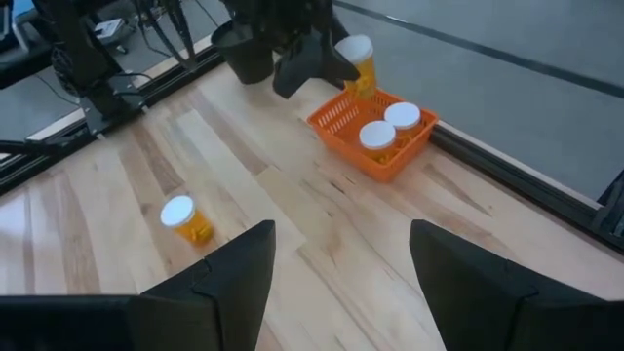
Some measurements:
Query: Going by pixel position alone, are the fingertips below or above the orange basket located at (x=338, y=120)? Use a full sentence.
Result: In the picture, the fingertips are below the orange basket located at (x=338, y=120).
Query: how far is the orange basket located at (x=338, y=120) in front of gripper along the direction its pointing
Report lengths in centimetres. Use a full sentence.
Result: Measured along the approach axis, the fingertips are short of the orange basket located at (x=338, y=120) by 40.2 centimetres.
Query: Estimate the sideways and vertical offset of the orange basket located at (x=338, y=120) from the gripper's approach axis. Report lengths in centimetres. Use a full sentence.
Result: The gripper should go 2.9 centimetres to the right and 3.5 centimetres down.
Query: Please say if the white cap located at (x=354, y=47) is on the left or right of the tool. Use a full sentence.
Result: Compared with the jaws, the white cap located at (x=354, y=47) is off to the right.
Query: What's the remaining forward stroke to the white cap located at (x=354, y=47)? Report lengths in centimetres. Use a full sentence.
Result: Projected onto the approach axis, the distance from the fingertips to the white cap located at (x=354, y=47) comes to 29.4 centimetres.
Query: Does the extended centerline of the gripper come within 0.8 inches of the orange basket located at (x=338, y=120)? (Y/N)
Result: N
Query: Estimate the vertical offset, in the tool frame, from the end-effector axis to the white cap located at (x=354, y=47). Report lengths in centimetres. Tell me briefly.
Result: It's 6.8 centimetres up.
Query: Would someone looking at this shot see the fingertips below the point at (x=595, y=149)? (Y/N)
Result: Y.
